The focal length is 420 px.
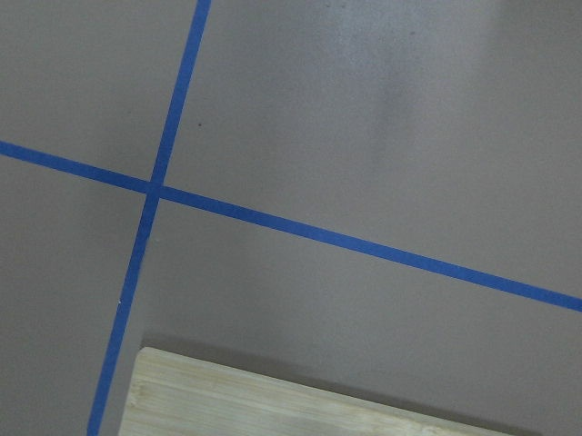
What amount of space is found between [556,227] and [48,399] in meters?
0.42

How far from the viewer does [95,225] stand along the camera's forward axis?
1.059 feet

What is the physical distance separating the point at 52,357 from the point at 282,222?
0.686 ft

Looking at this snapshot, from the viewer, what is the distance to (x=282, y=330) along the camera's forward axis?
1.080 ft

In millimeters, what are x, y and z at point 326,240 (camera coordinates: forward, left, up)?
(325, -27, -18)

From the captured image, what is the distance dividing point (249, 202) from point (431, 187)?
14.1cm

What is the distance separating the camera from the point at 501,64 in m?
0.32

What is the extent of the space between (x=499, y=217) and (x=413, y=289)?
0.286ft

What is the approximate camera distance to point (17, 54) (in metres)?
0.32

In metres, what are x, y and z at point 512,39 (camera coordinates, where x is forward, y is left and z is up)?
(0.319, -0.168, 0.135)

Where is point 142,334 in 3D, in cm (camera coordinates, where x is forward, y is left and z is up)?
(32.8, 11.7, -9.2)

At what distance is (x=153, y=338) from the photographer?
328 mm

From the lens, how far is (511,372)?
33.3cm

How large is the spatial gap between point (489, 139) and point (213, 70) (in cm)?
21.7

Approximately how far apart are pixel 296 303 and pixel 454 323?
0.12 meters

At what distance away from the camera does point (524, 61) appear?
1.050 feet

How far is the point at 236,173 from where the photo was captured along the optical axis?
12.68 inches

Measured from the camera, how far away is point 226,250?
0.33 meters
